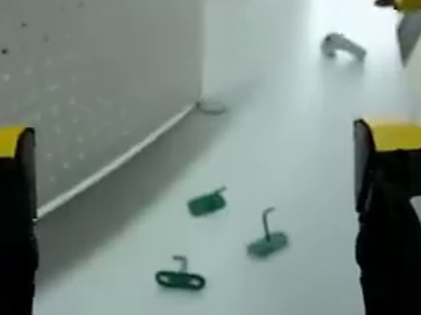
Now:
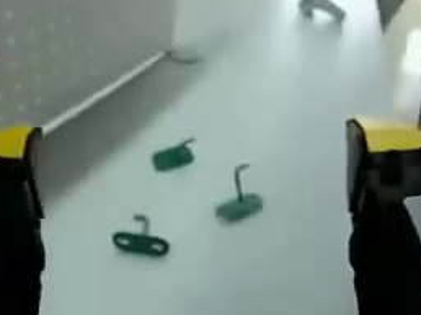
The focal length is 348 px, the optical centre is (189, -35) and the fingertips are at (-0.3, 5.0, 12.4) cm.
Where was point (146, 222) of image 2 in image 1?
[184, 261]
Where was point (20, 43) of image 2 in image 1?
[49, 101]
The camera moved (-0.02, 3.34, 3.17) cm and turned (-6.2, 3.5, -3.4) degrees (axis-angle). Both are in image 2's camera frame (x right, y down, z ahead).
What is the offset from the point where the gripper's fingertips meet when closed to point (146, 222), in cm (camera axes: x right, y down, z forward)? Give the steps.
Same point in image 1: (184, 261)
Lens distortion: too large to triangulate
Depth ≈ 23.6 cm
Right of the camera ≈ -3.7 cm
Down from the camera ≈ 21.9 cm
Offset = (right, down, depth) - fingertips = (-3.7, 21.9, 23.6) - (-0.3, 5.0, 12.4) = (-3.4, 16.9, 11.2) cm
Would closing now pinch that exact spot? no
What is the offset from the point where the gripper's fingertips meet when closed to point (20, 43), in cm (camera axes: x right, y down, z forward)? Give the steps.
Same point in image 1: (49, 101)
Lens distortion: too large to triangulate
Depth ≈ 30.1 cm
Right of the camera ≈ -16.3 cm
Down from the camera ≈ 7.5 cm
Offset = (right, down, depth) - fingertips = (-16.3, 7.5, 30.1) - (-0.3, 5.0, 12.4) = (-16.0, 2.5, 17.7) cm
Would closing now pinch that exact spot? no
